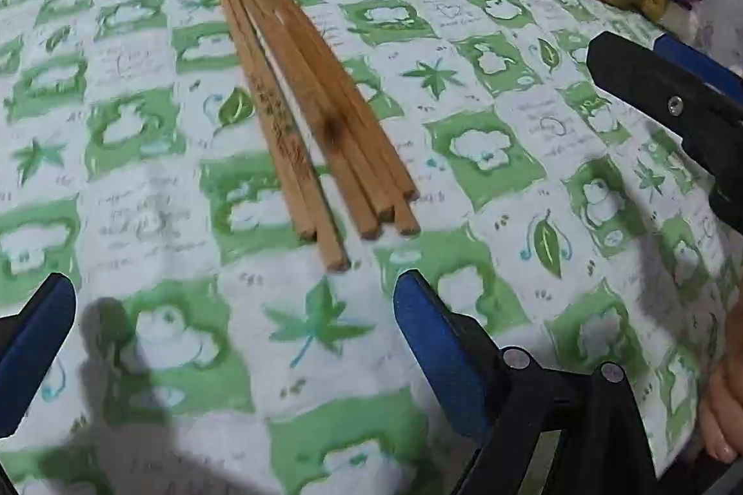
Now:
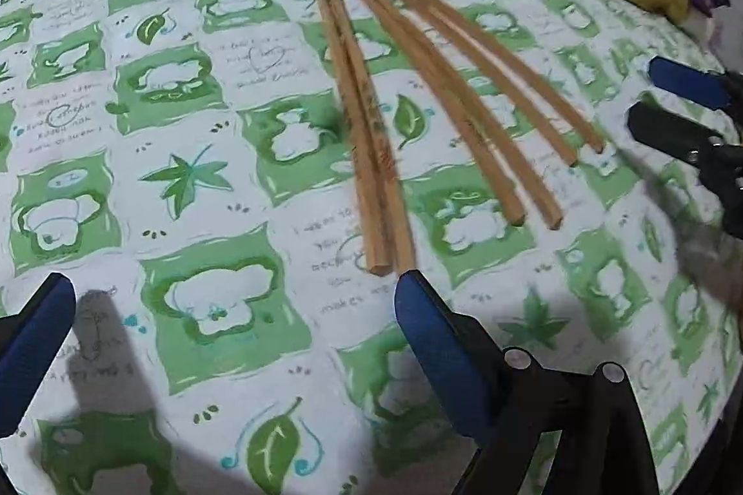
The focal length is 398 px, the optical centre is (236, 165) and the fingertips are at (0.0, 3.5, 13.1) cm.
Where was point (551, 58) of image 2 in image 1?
[447, 48]
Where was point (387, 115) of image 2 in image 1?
[214, 105]
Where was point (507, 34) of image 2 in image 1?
[398, 26]
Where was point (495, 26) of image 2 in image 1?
[385, 19]
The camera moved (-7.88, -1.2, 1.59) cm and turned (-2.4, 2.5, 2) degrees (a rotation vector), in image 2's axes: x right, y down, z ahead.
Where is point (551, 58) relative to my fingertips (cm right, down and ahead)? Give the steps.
Match in image 1: (447, 48)
Lens distortion: too large to triangulate
Depth by eye ~ 16.7 cm
Right of the camera ~ 17.9 cm
Down from the camera ~ -6.1 cm
From the fingertips = (right, down, depth) - fingertips = (17.9, -6.1, 16.7) - (0.0, 3.5, 13.1) = (17.9, -9.6, 3.6) cm
Between the fingers? no
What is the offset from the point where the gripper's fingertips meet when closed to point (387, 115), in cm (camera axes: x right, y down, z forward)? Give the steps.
Match in image 1: (214, 105)
Lens distortion: small
With the camera's turn undone = (214, 105) rotated by (2.4, -2.5, -2) degrees = (194, 89)
Shift in x = 194 - 387 = -193 px
Pixels from centre = 194 - 236 = -42 px
Depth = (focal length * move right - pixels from centre * move ahead) / shift = (398 * (-7.88) - (-42) * 1.59) / (-193) = (-3136.24 - (-66.78)) / (-193) = -3069.46 / (-193) = 15.9 cm
Right of the camera ~ 6.4 cm
Down from the camera ~ -2.1 cm
From the fingertips = (right, down, depth) - fingertips = (6.4, -2.1, 15.9) - (0.0, 3.5, 13.1) = (6.4, -5.6, 2.8) cm
Between the fingers? no
